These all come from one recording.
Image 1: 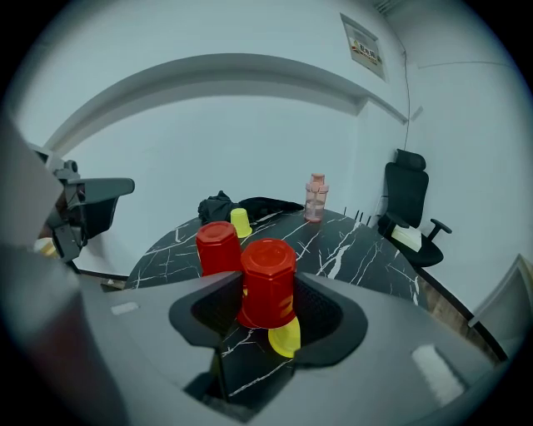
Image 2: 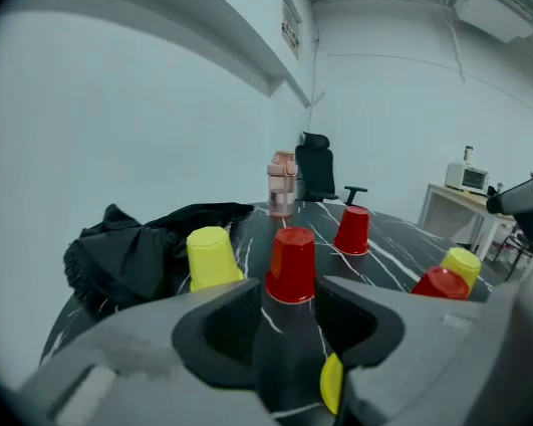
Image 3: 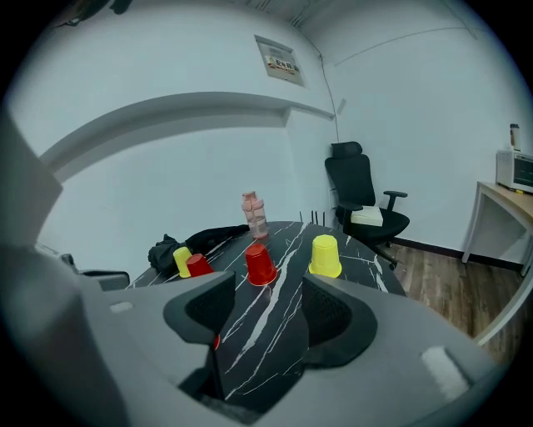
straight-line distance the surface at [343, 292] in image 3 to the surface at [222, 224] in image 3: 31 inches
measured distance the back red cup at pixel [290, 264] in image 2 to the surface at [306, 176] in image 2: 50 inches
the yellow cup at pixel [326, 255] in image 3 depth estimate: 9 inches
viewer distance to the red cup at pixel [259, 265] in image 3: 10 inches
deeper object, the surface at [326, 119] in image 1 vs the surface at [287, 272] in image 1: the surface at [326, 119] in image 1
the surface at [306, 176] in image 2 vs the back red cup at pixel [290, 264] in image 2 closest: the back red cup at pixel [290, 264] in image 2
